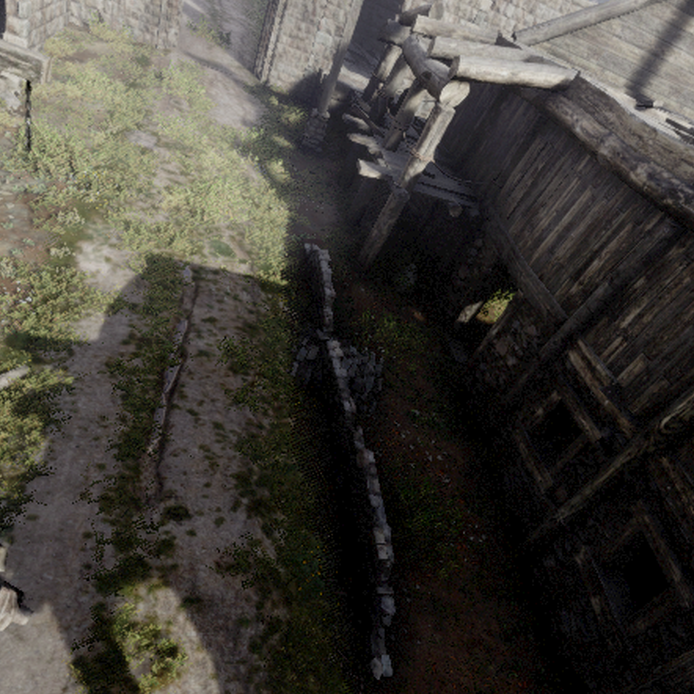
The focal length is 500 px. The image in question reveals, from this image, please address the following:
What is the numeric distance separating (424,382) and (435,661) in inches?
222

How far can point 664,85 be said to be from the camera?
15950 millimetres

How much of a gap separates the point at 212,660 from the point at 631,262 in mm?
8051

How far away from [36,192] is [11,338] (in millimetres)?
4477

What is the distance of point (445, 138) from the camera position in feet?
51.5

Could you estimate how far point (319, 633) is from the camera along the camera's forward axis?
6.19 m

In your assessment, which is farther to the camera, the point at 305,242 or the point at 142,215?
the point at 305,242

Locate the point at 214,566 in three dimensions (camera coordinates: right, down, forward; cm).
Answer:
(-173, 284, 620)

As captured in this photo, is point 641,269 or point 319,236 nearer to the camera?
point 641,269

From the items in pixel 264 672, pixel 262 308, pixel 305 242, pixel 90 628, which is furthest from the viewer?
pixel 305 242

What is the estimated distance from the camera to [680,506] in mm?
6423

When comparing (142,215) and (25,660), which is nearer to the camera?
(25,660)

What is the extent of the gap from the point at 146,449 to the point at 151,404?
837 millimetres

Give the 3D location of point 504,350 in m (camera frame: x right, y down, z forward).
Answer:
(3.12, 0.12, 10.33)

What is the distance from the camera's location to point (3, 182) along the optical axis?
410 inches

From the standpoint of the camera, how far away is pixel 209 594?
592 centimetres

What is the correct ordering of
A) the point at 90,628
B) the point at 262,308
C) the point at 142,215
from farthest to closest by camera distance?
1. the point at 142,215
2. the point at 262,308
3. the point at 90,628

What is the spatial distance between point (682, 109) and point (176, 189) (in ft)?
49.7

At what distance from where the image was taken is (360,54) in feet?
78.4

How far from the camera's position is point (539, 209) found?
35.0ft

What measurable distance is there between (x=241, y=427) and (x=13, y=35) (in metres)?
13.0

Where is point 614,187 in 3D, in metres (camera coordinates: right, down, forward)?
(4.50, -2.66, 9.08)

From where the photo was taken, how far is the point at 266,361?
9.42 metres
